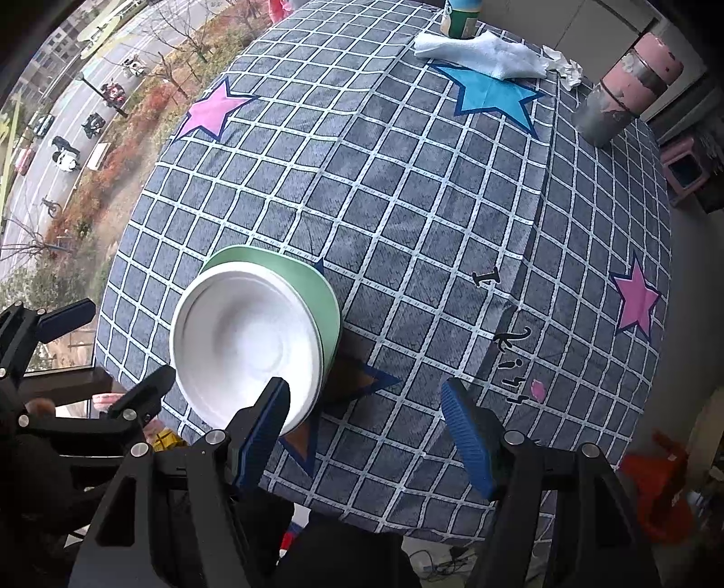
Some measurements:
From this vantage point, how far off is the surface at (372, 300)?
9.8 inches
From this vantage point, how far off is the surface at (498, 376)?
9.4 inches
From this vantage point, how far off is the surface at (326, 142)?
10.1 inches
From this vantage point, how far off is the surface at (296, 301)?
7.0 inches
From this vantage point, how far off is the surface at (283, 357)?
8.7 inches
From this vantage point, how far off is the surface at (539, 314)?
9.5 inches
